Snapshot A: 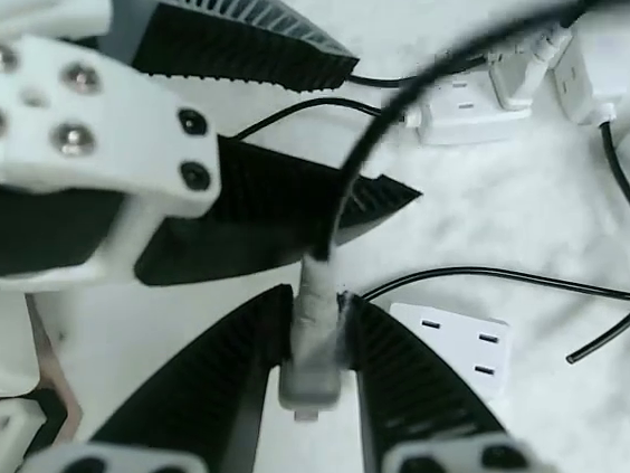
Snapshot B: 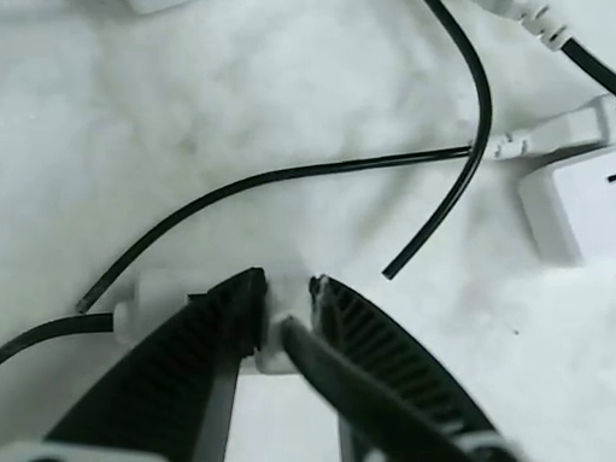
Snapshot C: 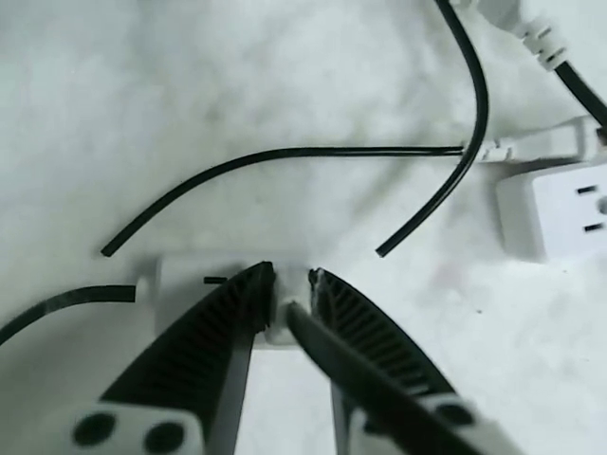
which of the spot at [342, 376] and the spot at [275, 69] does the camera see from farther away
The spot at [275, 69], it's more distant.
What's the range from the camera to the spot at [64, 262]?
The spot at [64, 262] sits about 13.5cm away.
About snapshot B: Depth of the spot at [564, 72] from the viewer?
Estimated at 17.5cm.
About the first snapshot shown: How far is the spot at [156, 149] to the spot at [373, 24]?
Looks like 23.8cm.
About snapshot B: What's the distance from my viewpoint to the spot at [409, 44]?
17.7cm or so.
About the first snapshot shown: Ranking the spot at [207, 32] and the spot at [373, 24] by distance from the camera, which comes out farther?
It would be the spot at [373, 24].
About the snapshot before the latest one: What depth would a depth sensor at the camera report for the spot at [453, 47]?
About 17.6cm from the camera.
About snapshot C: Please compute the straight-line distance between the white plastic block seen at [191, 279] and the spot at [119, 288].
About 2.3cm, straight-line.
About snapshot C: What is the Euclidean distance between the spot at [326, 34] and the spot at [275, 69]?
Close to 2.0cm.
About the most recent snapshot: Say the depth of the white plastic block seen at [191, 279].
13.3cm or so.
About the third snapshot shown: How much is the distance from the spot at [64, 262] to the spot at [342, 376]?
I get 10.3cm.
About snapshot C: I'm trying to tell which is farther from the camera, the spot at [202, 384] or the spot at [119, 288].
The spot at [119, 288] is the farther one.
